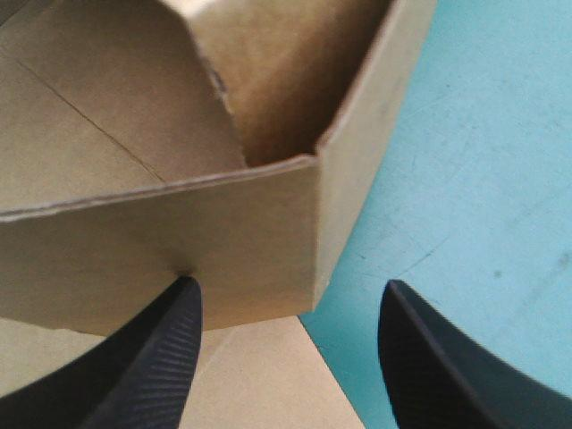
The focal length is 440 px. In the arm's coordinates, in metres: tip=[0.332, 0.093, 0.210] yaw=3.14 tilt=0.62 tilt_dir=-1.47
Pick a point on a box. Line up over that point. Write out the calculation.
Box: at (201, 138)
Going straight down, the gripper lands at: (299, 308)
Gap right in the picture ≈ -0.065 m
Gap up in the picture ≈ 0.105 m
Picture right, in the arm's axes = (cos(yaw), sin(yaw)) = (cos(3.14), sin(3.14)) = (-1.000, 0.002)
Picture up, in the arm's axes = (-sin(yaw), cos(yaw)) = (-0.002, -1.000)
Move = gap right × picture right + gap up × picture up = -0.065 × (-1.000, 0.002) + 0.105 × (-0.002, -1.000) = (0.065, -0.105) m
Target = tip + move = (0.332, 0.093) + (0.065, -0.105) = (0.397, -0.012) m
Distance to move = √(0.065² + (-0.105)²) = 0.123 m
Lined up already (within 0.02 m)? 0.123 ≥ 0.02, so no
